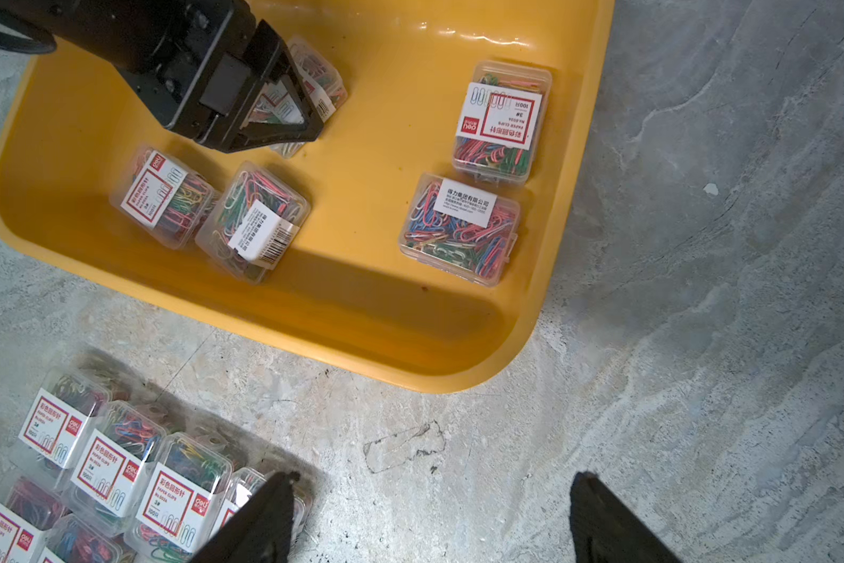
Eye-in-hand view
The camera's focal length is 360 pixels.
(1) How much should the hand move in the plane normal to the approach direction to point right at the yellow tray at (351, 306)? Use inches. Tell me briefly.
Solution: Shift 2.1 inches left and 1.4 inches down.
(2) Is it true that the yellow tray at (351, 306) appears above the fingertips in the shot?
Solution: Yes.
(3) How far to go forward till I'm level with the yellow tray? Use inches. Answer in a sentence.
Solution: The along-axis distance from the fingertips to the yellow tray works out to 6.3 inches.
